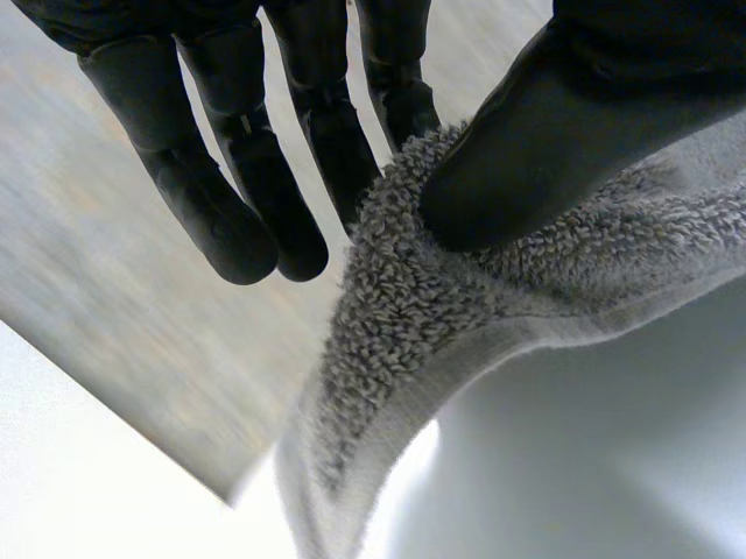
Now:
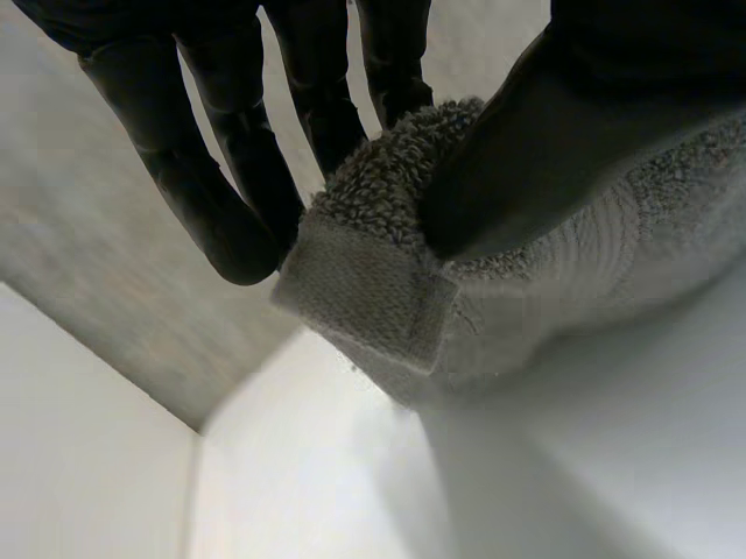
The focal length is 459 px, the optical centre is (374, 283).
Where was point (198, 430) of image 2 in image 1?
[226, 499]
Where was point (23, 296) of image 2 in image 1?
[52, 356]
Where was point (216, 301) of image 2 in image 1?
[246, 359]
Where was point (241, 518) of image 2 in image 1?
out of view
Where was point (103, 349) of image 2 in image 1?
[130, 411]
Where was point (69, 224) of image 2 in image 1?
[97, 281]
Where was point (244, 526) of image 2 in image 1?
out of view
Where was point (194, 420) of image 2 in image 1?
[222, 488]
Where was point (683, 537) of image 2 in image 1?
out of view
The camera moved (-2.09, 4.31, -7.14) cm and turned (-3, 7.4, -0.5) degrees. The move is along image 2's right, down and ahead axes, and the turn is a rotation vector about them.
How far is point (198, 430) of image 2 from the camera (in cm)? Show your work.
In image 1: (226, 499)
Lens distortion: small
Without the rotation = (226, 499) rotated by (3, -7.4, 0.5) degrees = (160, 479)
Shift in y = 479 - 430 = 49 px
Pixels from centre = 479 - 283 = 196 px
Depth = (focal length * move down - pixels from centre * move ahead) / shift = (459 * 4.31 - 196 * (-7.14)) / 49 = (1978.29 - (-1399.44)) / 49 = 3377.73 / 49 = 68.9 cm
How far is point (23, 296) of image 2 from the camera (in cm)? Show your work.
In image 1: (52, 356)
Lens distortion: small
Without the rotation = (52, 356) rotated by (3, -7.4, 0.5) degrees = (-44, 335)
Shift in x = -44 - 23 = -67 px
Pixels from centre = -44 - 374 = -418 px
Depth = (focal length * move right - pixels from centre * move ahead) / shift = (459 * (-2.09) - (-418) * (-7.14)) / (-67) = (-959.31 - 2984.52) / (-67) = -3943.83 / (-67) = 58.9 cm
